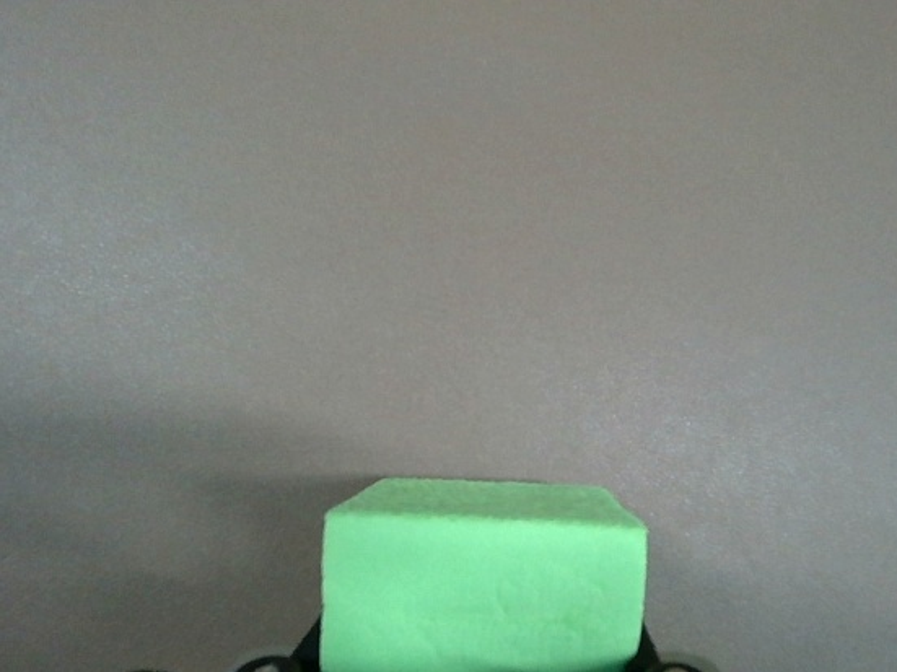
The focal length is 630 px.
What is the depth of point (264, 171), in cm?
18.0
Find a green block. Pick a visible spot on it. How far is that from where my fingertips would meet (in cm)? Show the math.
Where the fingertips would meet: at (486, 634), depth: about 16.4 cm
Green block: at (482, 601), depth: about 11.6 cm
Ahead = object depth - fingertip depth = 11.6 - 16.4 = -4.8 cm
Right of the fingertips: about 0.2 cm
Down from the fingertips: about -2.4 cm
Total distance = sqrt(ahead^2 + right^2 + down^2) = sqrt((-4.8)^2 + 0.2^2 + (-2.4)^2) = 5.4 cm
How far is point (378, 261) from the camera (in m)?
0.18
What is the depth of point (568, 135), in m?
0.20
